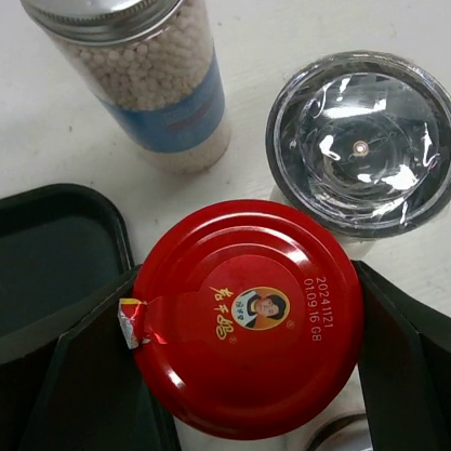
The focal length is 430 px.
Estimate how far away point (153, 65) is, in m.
0.152
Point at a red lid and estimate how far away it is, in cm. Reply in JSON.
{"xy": [248, 327], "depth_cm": 11.7}
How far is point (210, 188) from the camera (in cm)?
26.5
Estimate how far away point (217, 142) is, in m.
0.244
